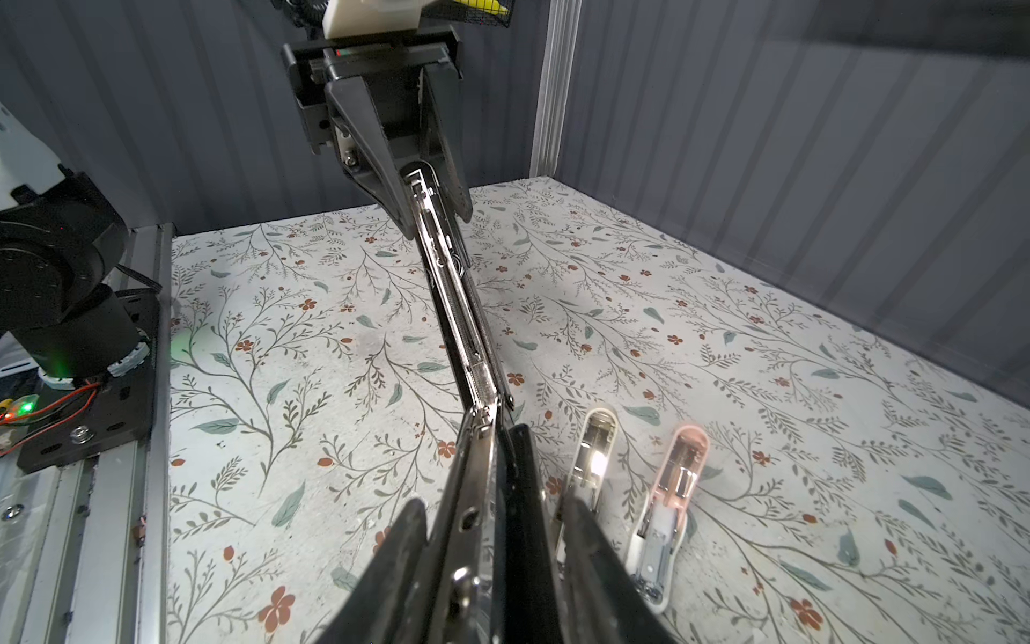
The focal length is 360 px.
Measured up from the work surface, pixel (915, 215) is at 0.123 m.
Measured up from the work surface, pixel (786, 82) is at 0.227 m.
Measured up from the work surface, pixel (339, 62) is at 0.238 m.
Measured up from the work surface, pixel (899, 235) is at 0.099 m.
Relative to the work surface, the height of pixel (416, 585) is 0.178 m.
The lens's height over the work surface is 0.258 m.
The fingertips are 0.161 m off the work surface.
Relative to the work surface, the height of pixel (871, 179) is 0.146 m.
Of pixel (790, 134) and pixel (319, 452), pixel (790, 134) is higher.
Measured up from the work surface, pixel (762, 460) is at 0.000 m.
